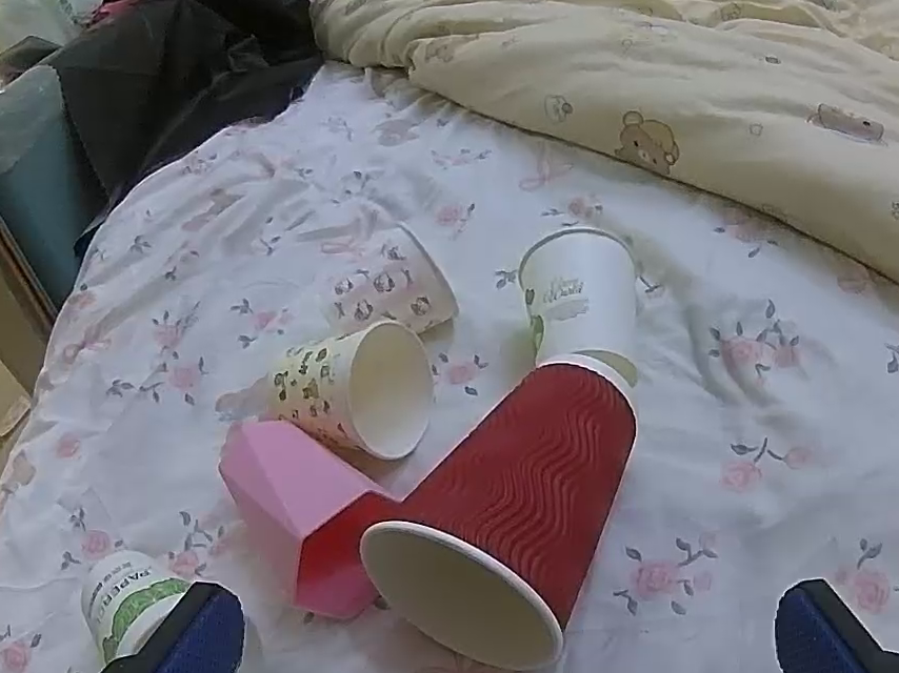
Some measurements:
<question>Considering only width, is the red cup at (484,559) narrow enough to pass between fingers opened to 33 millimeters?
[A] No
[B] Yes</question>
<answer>A</answer>
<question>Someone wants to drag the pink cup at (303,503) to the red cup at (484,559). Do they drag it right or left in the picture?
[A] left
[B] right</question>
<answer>B</answer>
